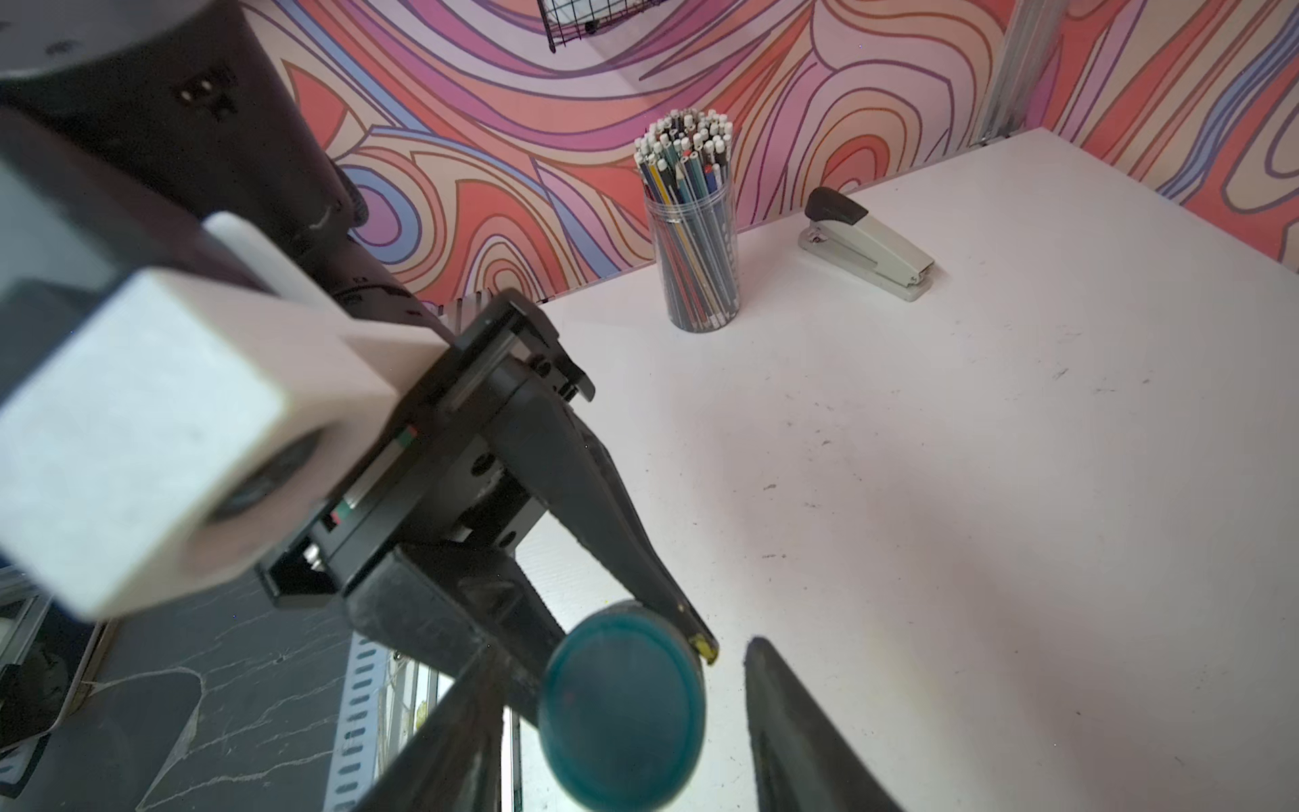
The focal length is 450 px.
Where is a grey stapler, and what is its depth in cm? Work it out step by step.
Pixel: (846, 235)
Edges: (805, 212), (929, 276)
Apparent size = √((929 - 805)² + (276 - 212)²) = 140 px
Real size ≈ 14.4 cm
Distance = focal length · real size / apparent size = 450 · 14.4 / 140 = 46.3 cm
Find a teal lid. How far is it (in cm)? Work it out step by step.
Pixel: (620, 714)
Edges: (539, 707), (704, 707)
Apparent size = 704 - 539 = 165 px
Real size ≈ 3.3 cm
Distance = focal length · real size / apparent size = 450 · 3.3 / 165 = 9.0 cm
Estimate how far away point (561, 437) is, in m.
0.120
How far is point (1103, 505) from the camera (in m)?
0.320
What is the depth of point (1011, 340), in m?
0.408
